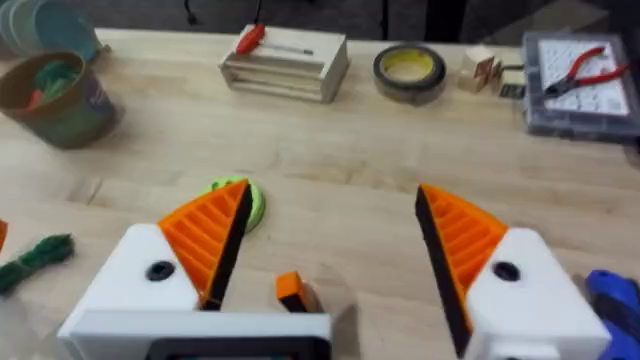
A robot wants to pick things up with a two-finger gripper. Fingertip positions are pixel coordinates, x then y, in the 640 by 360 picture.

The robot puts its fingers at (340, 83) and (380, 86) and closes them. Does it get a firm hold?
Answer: No

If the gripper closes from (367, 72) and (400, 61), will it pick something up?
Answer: No

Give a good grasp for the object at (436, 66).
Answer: [[420, 73], [449, 71]]

